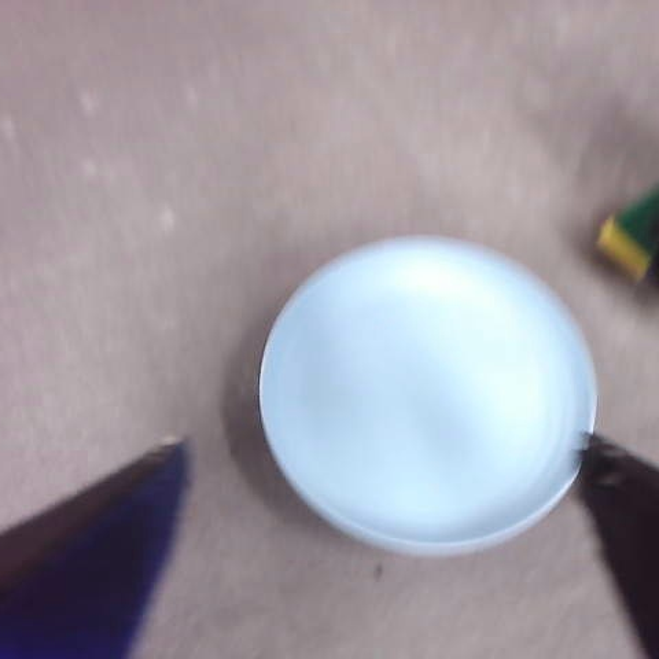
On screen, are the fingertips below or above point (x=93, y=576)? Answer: In the picture, the fingertips are above point (x=93, y=576).
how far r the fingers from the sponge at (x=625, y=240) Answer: The fingertips are 0.343 meters from the sponge at (x=625, y=240).
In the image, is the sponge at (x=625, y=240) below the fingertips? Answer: No.
